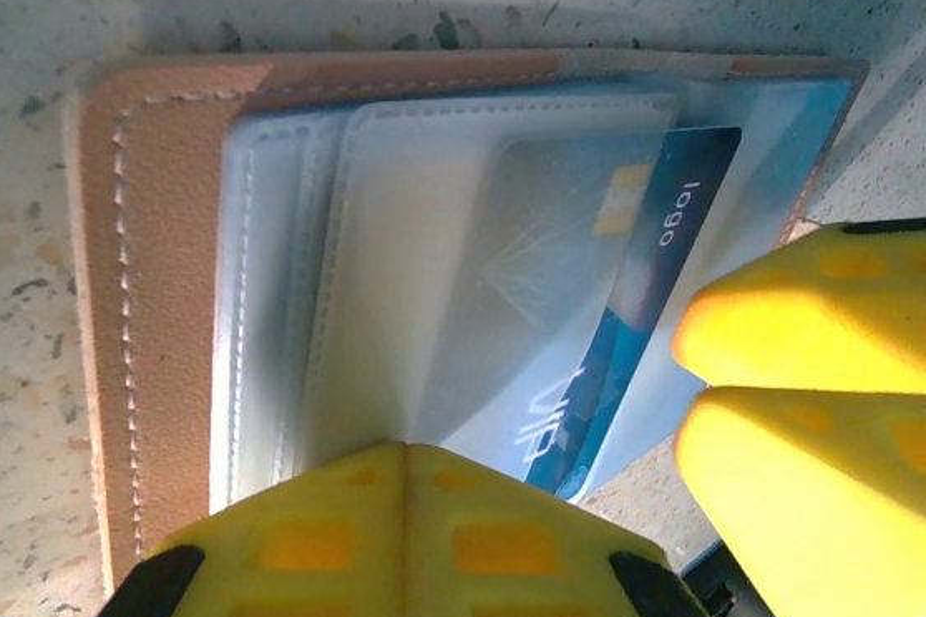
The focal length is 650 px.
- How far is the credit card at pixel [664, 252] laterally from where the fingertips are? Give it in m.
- 0.047 m to the right, more or less.
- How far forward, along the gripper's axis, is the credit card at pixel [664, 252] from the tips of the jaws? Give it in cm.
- Estimated 3.7 cm.
